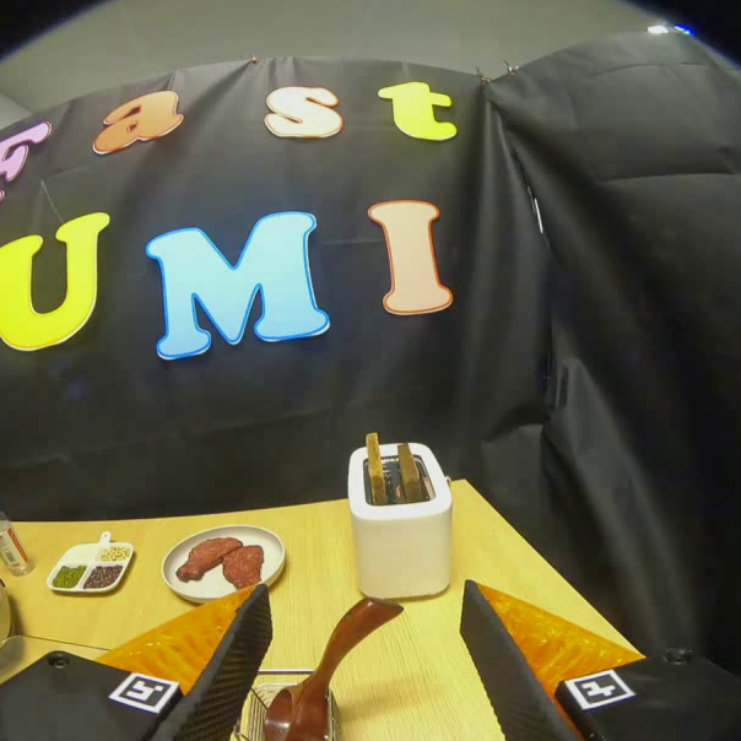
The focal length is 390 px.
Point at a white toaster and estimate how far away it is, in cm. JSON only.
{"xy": [396, 531], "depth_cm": 43.4}
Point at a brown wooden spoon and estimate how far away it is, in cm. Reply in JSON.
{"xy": [298, 709], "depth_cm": 22.4}
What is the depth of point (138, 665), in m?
0.073
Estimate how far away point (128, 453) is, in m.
0.746
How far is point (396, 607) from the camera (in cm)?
25.5
